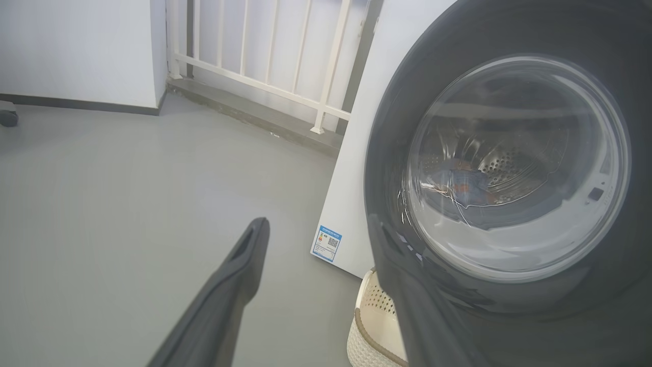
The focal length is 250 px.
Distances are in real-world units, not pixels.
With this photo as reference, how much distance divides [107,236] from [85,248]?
0.054 meters

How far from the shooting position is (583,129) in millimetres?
396

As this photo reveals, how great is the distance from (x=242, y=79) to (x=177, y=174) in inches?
28.18

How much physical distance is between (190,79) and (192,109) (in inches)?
11.84

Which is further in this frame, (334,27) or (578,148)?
(334,27)

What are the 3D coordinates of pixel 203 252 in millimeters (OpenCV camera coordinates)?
(-326, 199, 661)

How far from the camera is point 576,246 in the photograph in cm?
45.3

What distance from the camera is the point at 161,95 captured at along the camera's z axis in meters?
1.410

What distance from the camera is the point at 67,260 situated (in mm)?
543

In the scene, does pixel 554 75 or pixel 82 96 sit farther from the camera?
pixel 82 96

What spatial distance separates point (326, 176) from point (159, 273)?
0.748m

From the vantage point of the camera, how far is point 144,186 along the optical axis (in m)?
0.827

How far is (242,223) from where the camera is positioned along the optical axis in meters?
0.790

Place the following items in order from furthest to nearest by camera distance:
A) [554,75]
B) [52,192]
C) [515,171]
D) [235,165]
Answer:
[235,165] > [52,192] > [515,171] > [554,75]

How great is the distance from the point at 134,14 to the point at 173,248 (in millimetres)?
1076

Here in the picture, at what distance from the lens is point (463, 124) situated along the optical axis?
1.594ft

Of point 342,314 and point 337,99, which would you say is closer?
point 342,314

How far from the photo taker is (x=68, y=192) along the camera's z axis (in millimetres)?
720

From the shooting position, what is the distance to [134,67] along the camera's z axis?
1150mm

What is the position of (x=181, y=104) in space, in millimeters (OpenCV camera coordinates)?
(-882, -445, 1500)

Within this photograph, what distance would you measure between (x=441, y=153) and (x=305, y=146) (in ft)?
3.029

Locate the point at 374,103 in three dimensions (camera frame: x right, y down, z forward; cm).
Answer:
(9.7, -14.7, 49.6)

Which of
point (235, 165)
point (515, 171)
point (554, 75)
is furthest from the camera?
point (235, 165)
